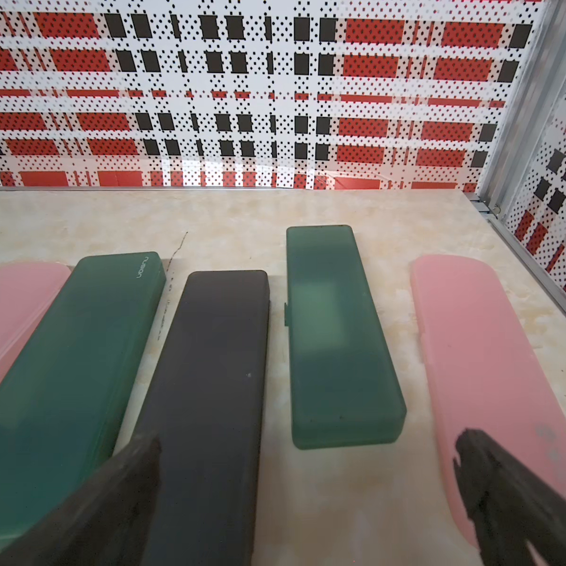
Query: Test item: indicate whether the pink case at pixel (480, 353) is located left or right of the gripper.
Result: Right.
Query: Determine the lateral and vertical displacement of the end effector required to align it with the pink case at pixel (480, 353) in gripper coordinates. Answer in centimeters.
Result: Right 13.4 centimeters and down 7.3 centimeters.
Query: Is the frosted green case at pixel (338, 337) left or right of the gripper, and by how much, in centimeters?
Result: Right 2.0 centimeters.
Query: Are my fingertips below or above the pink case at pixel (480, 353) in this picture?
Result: Below.
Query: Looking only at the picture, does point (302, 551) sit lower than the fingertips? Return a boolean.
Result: True.
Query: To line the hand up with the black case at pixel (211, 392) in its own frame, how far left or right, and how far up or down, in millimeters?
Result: Left 63 millimeters and down 60 millimeters.
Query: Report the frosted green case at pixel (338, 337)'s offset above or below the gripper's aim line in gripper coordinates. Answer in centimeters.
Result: Down 5.0 centimeters.
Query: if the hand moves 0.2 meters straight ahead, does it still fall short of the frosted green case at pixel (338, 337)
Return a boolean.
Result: False
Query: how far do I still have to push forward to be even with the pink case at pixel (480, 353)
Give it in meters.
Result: 0.140 meters.
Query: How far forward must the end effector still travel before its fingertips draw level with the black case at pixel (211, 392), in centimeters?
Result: 8.6 centimeters.
